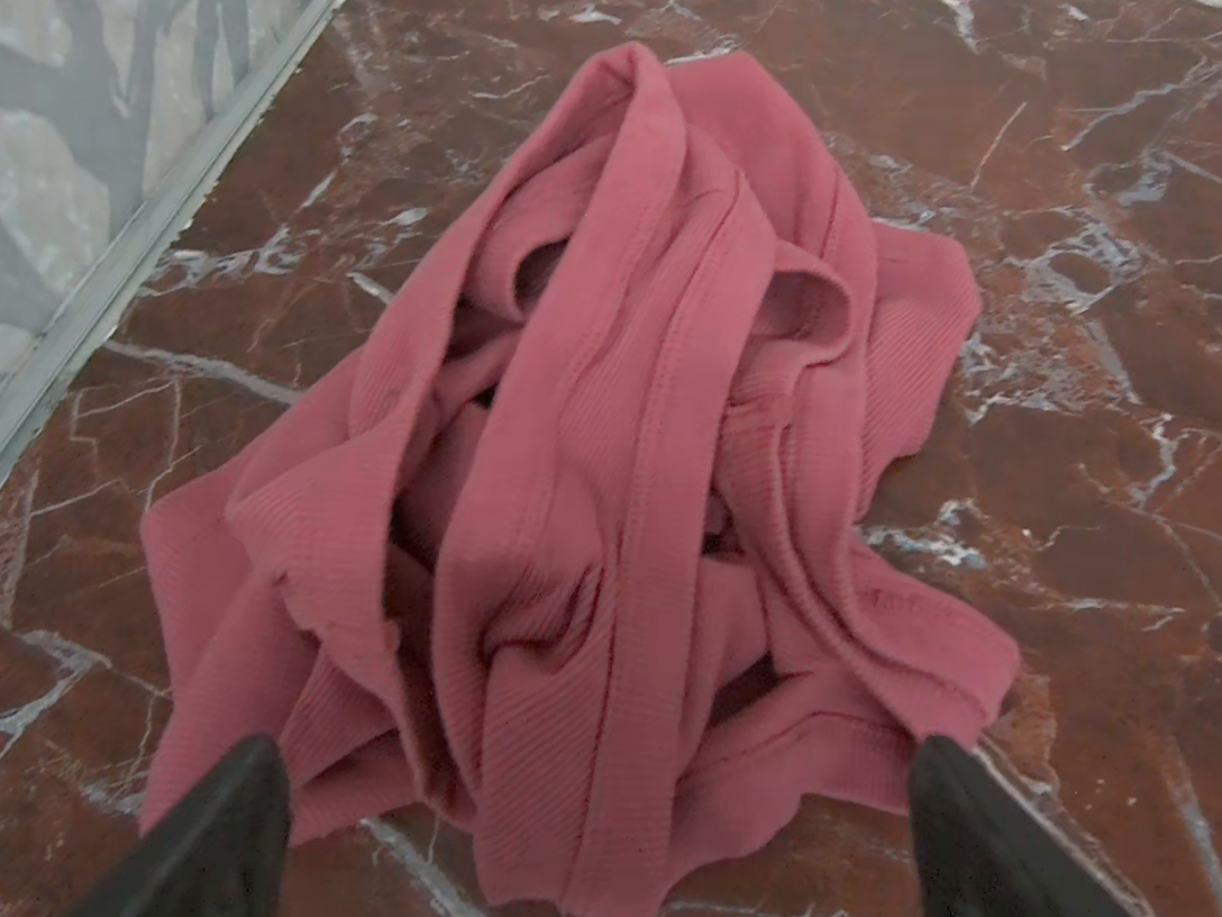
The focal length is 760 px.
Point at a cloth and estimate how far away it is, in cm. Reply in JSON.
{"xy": [585, 441], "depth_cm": 19.1}
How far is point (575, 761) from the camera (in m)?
0.160
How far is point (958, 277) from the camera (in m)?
0.252
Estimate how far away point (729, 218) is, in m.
0.218
